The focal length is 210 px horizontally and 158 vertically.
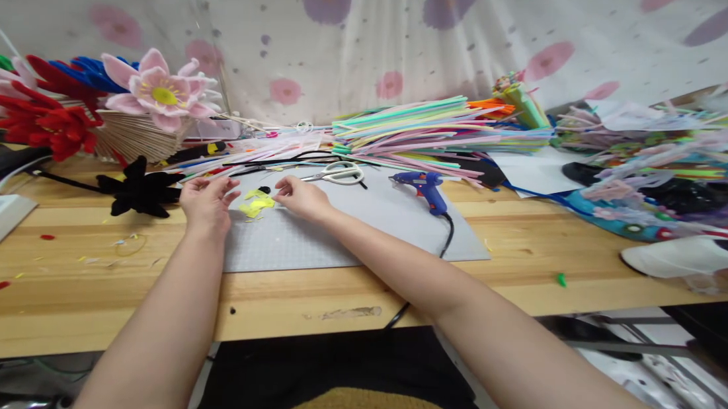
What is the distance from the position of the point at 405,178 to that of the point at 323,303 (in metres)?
0.312

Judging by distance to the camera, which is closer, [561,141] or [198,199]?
[198,199]

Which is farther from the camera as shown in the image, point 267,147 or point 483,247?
point 267,147

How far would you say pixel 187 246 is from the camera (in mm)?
214

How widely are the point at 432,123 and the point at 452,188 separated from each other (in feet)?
0.640

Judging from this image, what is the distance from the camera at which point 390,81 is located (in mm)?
515

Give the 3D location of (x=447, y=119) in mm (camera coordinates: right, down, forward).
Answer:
(174, -247, 495)

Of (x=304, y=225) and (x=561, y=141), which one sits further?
(x=561, y=141)

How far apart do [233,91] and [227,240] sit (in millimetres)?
458

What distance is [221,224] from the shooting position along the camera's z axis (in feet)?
0.828

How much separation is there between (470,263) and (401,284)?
0.572ft

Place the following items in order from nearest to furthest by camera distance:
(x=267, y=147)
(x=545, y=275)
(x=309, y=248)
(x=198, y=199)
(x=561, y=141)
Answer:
(x=198, y=199)
(x=309, y=248)
(x=545, y=275)
(x=267, y=147)
(x=561, y=141)

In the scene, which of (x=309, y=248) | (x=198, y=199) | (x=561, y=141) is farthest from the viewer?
(x=561, y=141)

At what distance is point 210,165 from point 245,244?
249 mm

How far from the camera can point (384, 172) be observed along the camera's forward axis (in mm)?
491

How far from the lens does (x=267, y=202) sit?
0.364 m

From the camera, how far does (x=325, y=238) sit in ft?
1.119

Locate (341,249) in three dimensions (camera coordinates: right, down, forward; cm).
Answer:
(-3.9, 9.4, 33.4)

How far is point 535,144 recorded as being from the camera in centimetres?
56.6

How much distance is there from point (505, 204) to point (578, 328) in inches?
43.52

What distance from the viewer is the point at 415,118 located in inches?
19.66

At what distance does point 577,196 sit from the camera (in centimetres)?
54.3

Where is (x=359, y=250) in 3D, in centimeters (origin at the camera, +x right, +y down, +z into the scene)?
(-0.9, 7.9, 27.7)
